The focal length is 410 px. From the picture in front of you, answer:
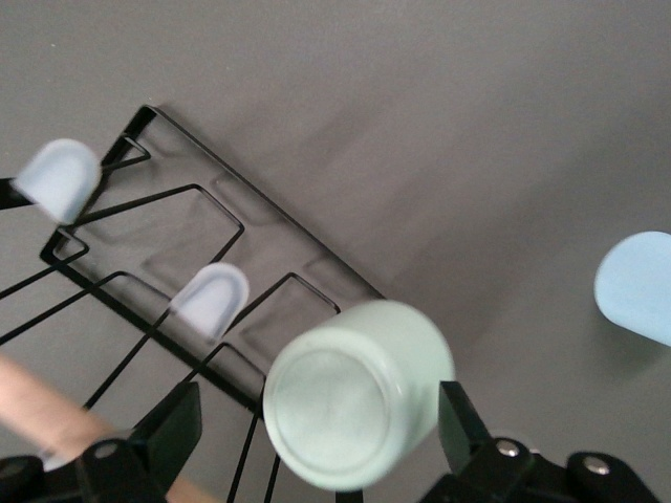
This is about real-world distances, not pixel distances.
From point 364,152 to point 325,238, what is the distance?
0.065 meters

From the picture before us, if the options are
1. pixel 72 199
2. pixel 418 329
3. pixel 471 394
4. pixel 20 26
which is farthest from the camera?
pixel 471 394

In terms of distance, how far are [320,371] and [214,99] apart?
7.88 inches

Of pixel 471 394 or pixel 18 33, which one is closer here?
pixel 18 33

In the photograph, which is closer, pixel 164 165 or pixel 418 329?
pixel 418 329

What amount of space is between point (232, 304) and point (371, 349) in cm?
5.2

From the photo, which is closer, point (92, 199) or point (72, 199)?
point (72, 199)

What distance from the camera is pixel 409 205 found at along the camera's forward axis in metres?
0.286

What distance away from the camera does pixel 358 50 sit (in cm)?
26.2

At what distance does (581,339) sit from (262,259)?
252 mm

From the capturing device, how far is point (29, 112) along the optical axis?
264 millimetres

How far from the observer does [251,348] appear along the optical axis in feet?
1.002

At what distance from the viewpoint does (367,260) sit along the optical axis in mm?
293

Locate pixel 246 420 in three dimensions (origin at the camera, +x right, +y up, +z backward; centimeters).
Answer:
(-7.2, -13.2, -31.8)

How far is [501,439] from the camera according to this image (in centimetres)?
10.9

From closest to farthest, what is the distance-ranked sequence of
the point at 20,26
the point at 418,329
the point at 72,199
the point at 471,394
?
1. the point at 72,199
2. the point at 418,329
3. the point at 20,26
4. the point at 471,394

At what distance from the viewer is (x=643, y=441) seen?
1.100 ft

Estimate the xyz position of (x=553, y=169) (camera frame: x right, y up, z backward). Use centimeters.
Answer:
(15.1, 5.9, -28.4)

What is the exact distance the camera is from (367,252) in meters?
0.292

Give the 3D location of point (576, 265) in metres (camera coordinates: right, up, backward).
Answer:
(0.177, -0.009, -0.300)

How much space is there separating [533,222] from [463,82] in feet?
0.362

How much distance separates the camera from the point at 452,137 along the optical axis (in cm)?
27.6

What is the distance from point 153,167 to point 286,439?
207mm
